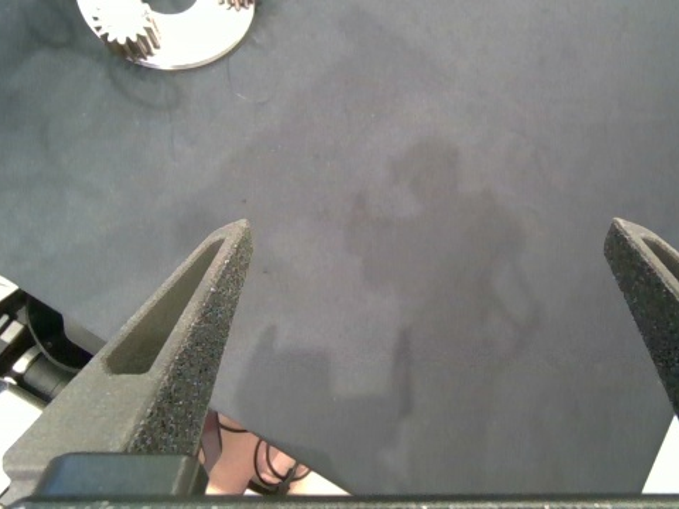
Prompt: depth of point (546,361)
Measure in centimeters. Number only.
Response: 37.4

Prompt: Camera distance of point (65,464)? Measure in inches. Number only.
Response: 2.6

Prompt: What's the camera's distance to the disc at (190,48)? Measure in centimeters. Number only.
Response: 38.7

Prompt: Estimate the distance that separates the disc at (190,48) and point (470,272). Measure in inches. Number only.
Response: 11.6

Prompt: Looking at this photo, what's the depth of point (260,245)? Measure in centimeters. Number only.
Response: 37.3

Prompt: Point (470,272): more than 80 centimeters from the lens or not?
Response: Nope

